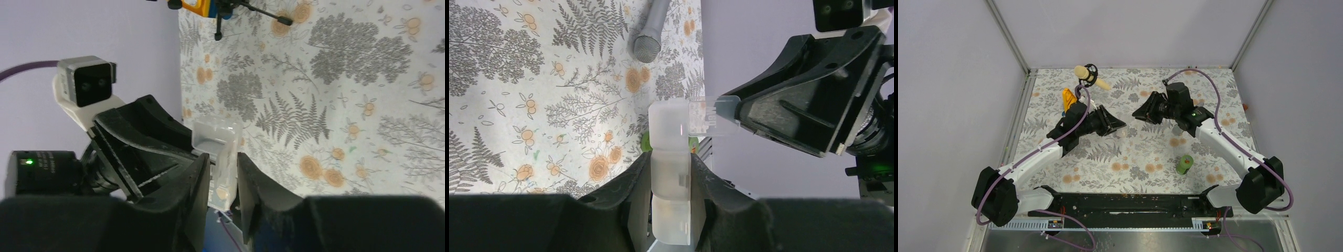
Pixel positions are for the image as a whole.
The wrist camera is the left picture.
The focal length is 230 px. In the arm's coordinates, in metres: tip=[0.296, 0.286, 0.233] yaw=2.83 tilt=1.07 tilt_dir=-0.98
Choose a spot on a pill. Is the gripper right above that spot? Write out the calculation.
Pill: pixel (221, 194)
Where the gripper would land: (378, 110)
Error right in the image: about -0.033 m
Error up in the image: about -0.054 m
Image right, in the arm's axes = (cos(yaw), sin(yaw)) = (cos(2.83), sin(2.83)) = (-0.952, 0.307)
Image up, in the arm's axes = (-sin(yaw), cos(yaw)) = (-0.307, -0.952)
Move = error right * image right + error up * image up = -0.033 * (-0.952, 0.307) + (-0.054) * (-0.307, -0.952) = (0.048, 0.041) m
New position = tip + move = (0.296, 0.286) + (0.048, 0.041) = (0.344, 0.327) m
Length of the move = sqrt(0.048^2 + 0.041^2) = 0.063 m
Lined up (within 0.02 m)? 0.063 >= 0.02, so no
